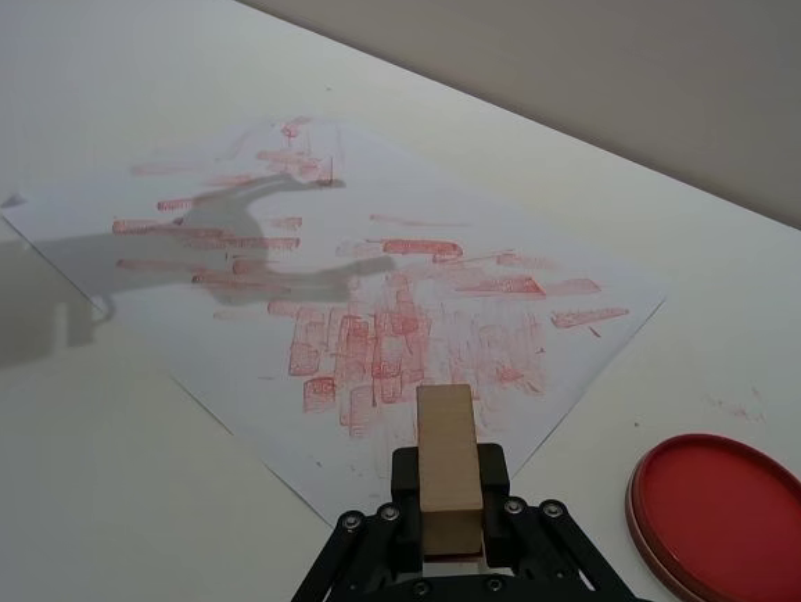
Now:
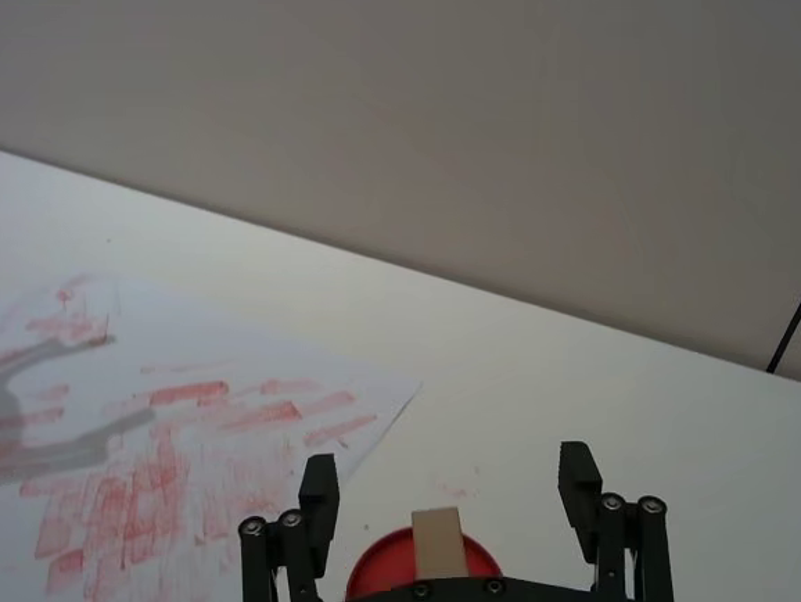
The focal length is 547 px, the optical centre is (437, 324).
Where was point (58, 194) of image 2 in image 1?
[273, 39]
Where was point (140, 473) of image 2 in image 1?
[381, 317]
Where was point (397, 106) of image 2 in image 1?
out of view
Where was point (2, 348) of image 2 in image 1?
[237, 173]
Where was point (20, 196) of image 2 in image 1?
[238, 36]
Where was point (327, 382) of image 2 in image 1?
[568, 265]
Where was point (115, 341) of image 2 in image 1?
[342, 185]
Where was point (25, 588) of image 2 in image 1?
[284, 401]
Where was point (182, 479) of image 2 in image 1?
[424, 331]
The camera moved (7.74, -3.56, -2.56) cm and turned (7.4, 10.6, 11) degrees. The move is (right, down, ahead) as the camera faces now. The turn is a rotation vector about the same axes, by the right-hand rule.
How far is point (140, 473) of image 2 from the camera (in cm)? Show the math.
Match in image 1: (381, 317)
Lens distortion: small
With the camera's turn undone = (381, 317) rotated by (-7.4, -10.6, -11) degrees = (282, 410)
Disparity in x = 282 - 140 = 142 px
Pixels from centre = 282 - 437 = -155 px
Depth = (focal length * move right - pixels from centre * move ahead) / disparity = (547 * 7.74 - (-155) * (-2.56)) / 142 = (4233.78 - 396.8) / 142 = 3836.98 / 142 = 27.0 cm
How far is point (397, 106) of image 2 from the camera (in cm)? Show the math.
Match in image 1: out of view, so can't triangulate
Depth ≈ 41.2 cm
